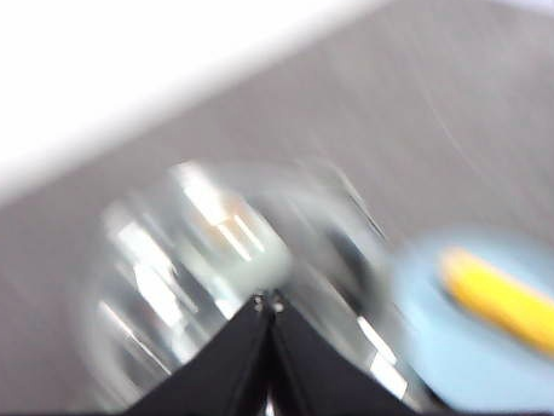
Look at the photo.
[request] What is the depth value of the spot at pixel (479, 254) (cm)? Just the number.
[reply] 56.1
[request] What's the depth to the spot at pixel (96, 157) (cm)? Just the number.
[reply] 78.5
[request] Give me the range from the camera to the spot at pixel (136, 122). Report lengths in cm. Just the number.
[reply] 83.7
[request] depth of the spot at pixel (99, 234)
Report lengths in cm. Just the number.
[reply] 66.8
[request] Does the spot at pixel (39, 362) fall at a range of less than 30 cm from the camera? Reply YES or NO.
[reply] NO
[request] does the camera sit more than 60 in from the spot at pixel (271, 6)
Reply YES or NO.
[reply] NO
